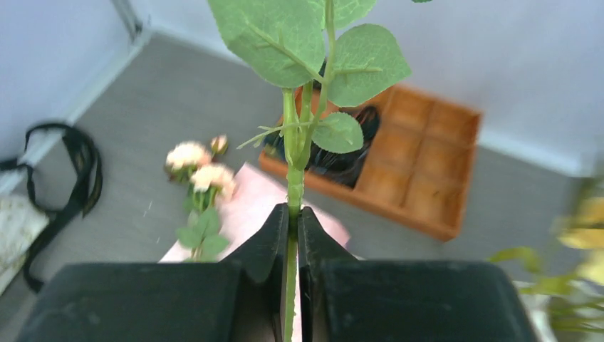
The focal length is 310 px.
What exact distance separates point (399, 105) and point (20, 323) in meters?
0.73

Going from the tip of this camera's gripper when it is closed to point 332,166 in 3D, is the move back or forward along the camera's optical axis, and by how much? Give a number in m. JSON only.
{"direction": "forward", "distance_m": 0.358}

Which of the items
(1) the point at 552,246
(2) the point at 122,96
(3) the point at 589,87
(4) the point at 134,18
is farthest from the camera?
(4) the point at 134,18

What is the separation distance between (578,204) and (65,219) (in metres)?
0.66

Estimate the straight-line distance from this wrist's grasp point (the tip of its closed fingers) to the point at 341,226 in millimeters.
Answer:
382

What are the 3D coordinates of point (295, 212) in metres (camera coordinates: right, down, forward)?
(-0.001, 0.016, 0.130)

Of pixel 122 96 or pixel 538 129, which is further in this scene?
pixel 122 96

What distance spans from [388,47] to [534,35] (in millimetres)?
478

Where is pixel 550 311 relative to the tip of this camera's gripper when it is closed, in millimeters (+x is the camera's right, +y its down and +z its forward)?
(218, 98, 111)

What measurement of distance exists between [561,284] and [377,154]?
0.35m

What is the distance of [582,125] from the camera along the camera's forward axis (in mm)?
521

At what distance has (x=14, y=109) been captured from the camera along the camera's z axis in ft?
1.93

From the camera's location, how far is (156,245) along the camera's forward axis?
50.4cm

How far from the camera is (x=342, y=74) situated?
10.5 cm

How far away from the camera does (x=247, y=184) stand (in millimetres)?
552

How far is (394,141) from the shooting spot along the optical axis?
0.59m

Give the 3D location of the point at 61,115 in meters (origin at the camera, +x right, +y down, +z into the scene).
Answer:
(-0.499, -0.125, 0.642)

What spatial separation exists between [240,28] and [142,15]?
80.6 centimetres

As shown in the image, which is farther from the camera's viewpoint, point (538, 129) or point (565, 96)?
point (538, 129)

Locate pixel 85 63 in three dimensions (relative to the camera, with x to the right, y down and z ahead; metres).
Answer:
(-0.479, -0.250, 0.684)

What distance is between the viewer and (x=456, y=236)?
1.708 ft

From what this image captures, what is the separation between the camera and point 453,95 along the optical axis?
0.58 m

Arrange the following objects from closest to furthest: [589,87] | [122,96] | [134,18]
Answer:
[589,87], [122,96], [134,18]

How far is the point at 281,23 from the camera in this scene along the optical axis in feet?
0.29

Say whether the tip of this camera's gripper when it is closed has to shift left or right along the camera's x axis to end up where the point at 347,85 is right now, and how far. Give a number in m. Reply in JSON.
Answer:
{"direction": "right", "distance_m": 0.020}

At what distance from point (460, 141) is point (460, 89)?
9.6 cm

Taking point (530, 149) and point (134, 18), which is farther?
point (134, 18)
